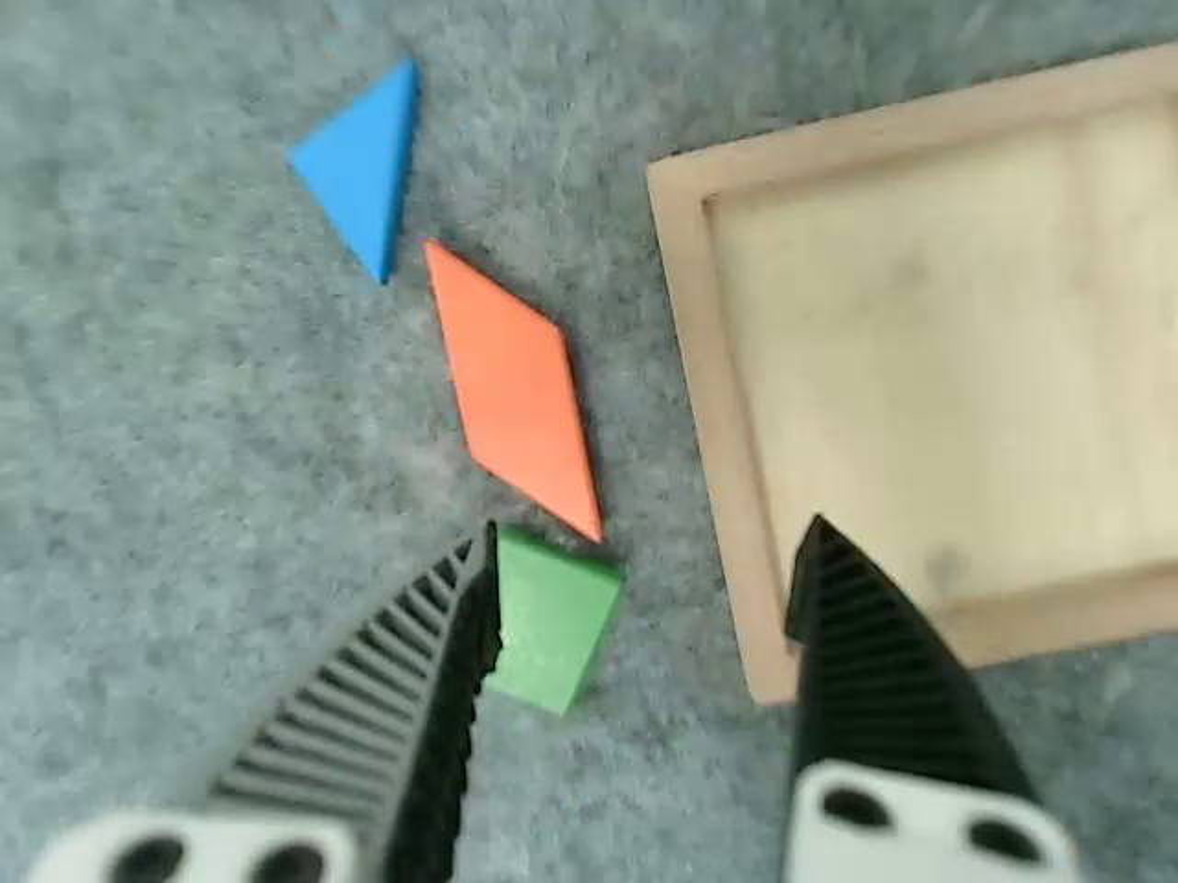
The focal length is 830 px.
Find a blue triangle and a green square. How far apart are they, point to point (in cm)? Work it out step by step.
Blue triangle: at (354, 160), depth ~ 18.0 cm
Green square: at (558, 598), depth ~ 18.7 cm
Gap in the image plane ~ 10.5 cm
Depth gap = 18.7 - 18.0 = 0.7 cm
Distance = sqrt(gap in the image plane**2 + depth gap**2) = sqrt(10.5**2 + 0.7**2) = 10.5 cm
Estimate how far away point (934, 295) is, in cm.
18.3
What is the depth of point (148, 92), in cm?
18.8
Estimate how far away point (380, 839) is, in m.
0.073
